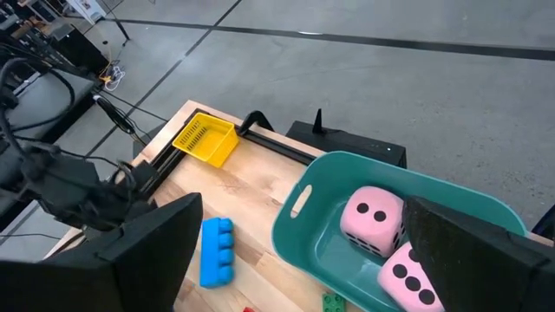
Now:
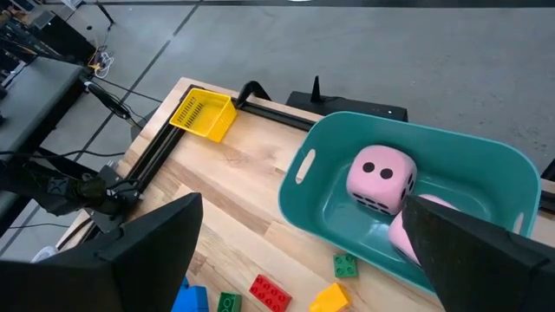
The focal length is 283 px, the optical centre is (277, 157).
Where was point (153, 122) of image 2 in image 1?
[156, 142]
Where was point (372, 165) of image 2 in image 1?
[366, 206]
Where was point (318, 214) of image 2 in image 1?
[310, 250]
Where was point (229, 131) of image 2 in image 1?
[229, 157]
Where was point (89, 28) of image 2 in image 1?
[105, 42]
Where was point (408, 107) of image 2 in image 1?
[407, 145]
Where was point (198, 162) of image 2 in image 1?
[196, 185]
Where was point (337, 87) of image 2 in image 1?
[339, 119]
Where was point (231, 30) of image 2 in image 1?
[241, 56]
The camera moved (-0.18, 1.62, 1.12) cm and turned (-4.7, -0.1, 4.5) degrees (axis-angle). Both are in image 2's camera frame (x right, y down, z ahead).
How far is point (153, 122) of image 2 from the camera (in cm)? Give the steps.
In image 1: (156, 142)
Lens distortion: small
With the camera's turn undone = (156, 142) rotated by (4.7, 0.1, -4.5) degrees = (154, 128)
Shift in y = 128 − 122 = 6 px, too small to triangulate
Depth ≈ 84.6 cm
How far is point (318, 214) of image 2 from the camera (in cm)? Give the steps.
In image 1: (310, 250)
Lens distortion: small
With the camera's turn undone = (310, 250) rotated by (4.7, 0.1, -4.5) degrees = (316, 222)
Shift in y = 222 − 214 = 8 px, too small to triangulate
Depth ≈ 48.8 cm
